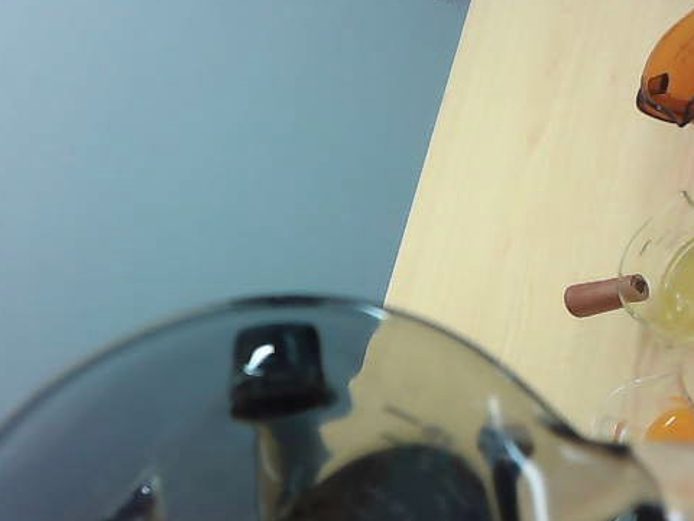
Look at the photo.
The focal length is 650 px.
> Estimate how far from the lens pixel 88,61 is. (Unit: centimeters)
about 158.3 centimeters
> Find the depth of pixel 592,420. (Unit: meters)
about 0.377 meters
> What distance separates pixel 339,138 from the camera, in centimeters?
about 186.5 centimeters
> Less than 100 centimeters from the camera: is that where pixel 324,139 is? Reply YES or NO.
NO
